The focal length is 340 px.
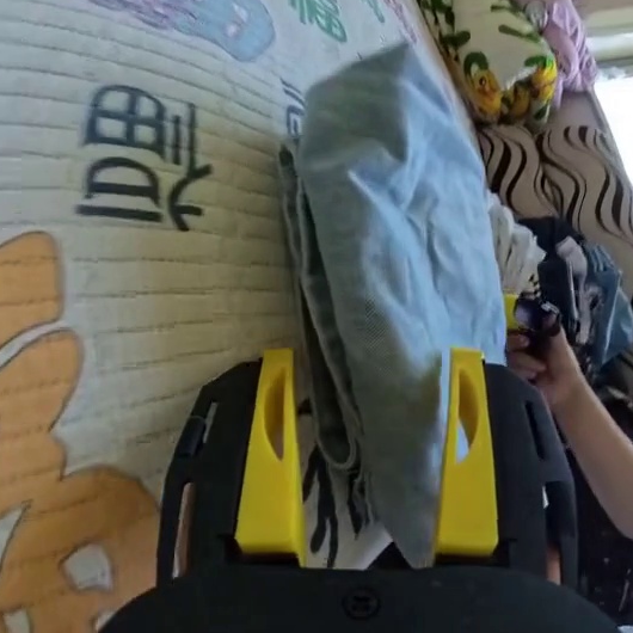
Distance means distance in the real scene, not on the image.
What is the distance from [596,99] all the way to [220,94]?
1932 mm

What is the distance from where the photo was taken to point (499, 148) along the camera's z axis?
110.9 centimetres

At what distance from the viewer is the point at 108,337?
0.133 metres

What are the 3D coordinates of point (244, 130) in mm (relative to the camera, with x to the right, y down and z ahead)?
(-50, -122, 203)

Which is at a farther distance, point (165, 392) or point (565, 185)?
point (565, 185)

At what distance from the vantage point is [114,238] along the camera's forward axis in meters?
0.139

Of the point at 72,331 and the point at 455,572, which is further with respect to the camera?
the point at 72,331

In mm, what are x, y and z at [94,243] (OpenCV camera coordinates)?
(-99, -33, 132)

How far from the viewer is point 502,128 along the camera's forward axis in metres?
1.124

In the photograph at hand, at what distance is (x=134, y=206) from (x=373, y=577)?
171 millimetres

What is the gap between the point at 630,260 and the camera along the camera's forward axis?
866 millimetres

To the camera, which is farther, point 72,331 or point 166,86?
point 166,86

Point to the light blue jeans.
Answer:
[395, 233]

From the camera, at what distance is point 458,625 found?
3.6 cm

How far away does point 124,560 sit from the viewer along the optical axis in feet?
0.373

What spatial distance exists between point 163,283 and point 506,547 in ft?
0.546

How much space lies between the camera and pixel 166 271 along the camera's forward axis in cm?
15.8

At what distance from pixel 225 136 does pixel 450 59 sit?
128.9 cm
